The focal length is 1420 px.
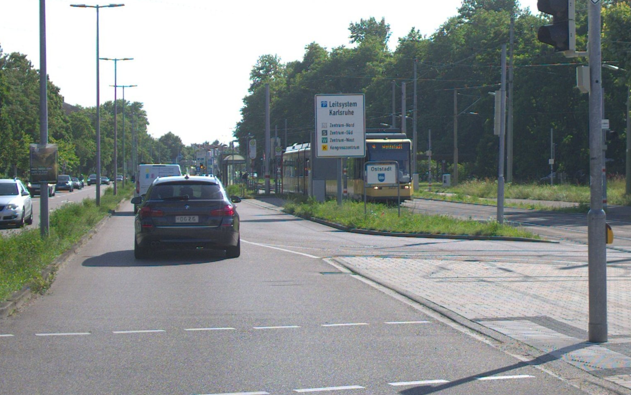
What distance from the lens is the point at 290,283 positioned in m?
19.3

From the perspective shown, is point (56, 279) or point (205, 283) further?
point (205, 283)

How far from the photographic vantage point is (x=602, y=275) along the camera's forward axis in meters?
21.0

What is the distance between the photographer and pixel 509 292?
17.8 metres

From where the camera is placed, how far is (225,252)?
26.4 metres

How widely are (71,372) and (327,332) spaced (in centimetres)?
336

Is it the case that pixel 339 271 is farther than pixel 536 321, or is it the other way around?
pixel 339 271

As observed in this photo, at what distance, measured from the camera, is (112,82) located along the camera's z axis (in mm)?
61122

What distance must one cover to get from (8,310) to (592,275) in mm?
9913

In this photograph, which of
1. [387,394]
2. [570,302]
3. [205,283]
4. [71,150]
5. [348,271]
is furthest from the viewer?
[71,150]

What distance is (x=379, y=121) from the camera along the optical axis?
175 feet

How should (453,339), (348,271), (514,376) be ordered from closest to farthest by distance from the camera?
(514,376), (453,339), (348,271)

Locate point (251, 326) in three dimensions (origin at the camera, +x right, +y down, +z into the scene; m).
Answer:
(-0.62, 1.24, 13.67)

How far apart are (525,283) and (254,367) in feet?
29.7

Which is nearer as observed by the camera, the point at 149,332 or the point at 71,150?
the point at 149,332

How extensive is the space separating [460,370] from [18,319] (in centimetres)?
524

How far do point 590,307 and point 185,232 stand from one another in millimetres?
9444

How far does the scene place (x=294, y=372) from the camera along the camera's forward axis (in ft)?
35.0

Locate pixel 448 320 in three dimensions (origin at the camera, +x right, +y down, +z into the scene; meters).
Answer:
(1.37, 1.26, 14.58)

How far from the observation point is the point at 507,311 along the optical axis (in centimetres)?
1552

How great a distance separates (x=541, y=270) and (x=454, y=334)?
354 inches

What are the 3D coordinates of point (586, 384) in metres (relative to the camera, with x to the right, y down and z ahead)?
(1.96, 1.34, 10.26)

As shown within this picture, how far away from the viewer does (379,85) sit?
176ft
